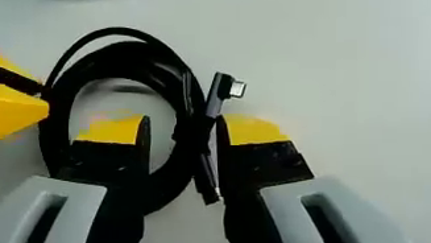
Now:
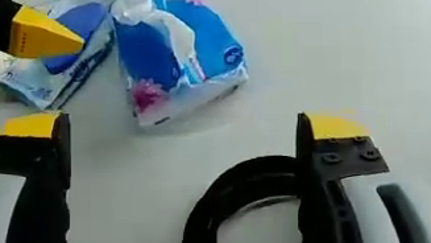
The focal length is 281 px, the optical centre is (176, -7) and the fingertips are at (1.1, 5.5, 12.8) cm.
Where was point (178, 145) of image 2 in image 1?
[73, 10]
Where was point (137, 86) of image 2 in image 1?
out of view
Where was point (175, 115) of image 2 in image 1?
out of view
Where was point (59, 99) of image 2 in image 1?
out of view
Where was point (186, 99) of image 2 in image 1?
out of view
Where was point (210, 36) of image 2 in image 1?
out of view
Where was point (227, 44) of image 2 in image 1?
out of view
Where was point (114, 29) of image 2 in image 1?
out of view
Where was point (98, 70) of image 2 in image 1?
out of view
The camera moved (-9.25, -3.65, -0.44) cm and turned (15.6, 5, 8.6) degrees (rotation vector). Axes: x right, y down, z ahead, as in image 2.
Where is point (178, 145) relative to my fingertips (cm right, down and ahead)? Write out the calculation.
Same point in image 1: (73, 10)
Lens distortion: large, but it mostly cancels out here
With the camera's turn undone = (73, 10) rotated by (-15.6, -5, -8.6) degrees = (47, 111)
Disparity in x = 47 - 178 = -131 px
Pixels from centre = 47 - 176 = -129 px
Depth = (focal length · move right - pixels from centre · move ahead) / disparity = (281 · (-9.25) - (-129) · (-0.44)) / (-131) = (-2599.25 - 56.76) / (-131) = -2656.01 / (-131) = 20.3 cm
Right of the camera ≈ 0.2 cm
Down from the camera ≈ 12.3 cm
From the fingertips = (right, down, depth) - fingertips = (0.2, 12.3, 20.3) - (1.1, 5.5, 12.8) = (-0.9, 6.8, 7.5) cm
Would the fingertips close on that exact spot? no
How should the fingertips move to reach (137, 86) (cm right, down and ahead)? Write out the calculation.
Same point in image 1: out of view, so can't triangulate
Depth by eye ≈ 23.1 cm
Right of the camera ≈ -3.3 cm
Down from the camera ≈ 8.0 cm
From the fingertips = (right, down, depth) - fingertips = (-3.3, 8.0, 23.1) - (1.1, 5.5, 12.8) = (-4.4, 2.5, 10.3) cm
Would the fingertips close on that exact spot? no
